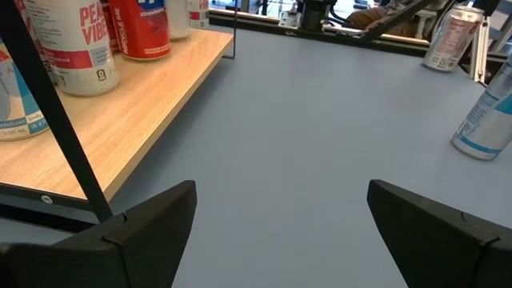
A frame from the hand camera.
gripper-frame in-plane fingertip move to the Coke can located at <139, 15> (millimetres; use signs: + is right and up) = -158, 99
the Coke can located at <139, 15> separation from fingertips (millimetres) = 316
